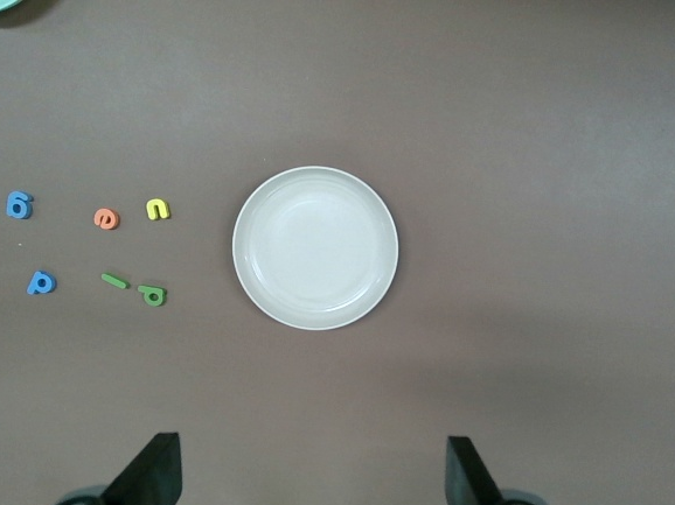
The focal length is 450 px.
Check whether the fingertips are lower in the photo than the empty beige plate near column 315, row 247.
Yes.
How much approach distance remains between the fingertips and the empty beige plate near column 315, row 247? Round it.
Projected onto the approach axis, the distance from the fingertips to the empty beige plate near column 315, row 247 comes to 16 in.
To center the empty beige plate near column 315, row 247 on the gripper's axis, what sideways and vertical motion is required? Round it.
The alignment correction needed for the empty beige plate near column 315, row 247 in the end effector's frame is 1 in left and 2 in up.
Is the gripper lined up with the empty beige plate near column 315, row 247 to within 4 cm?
no
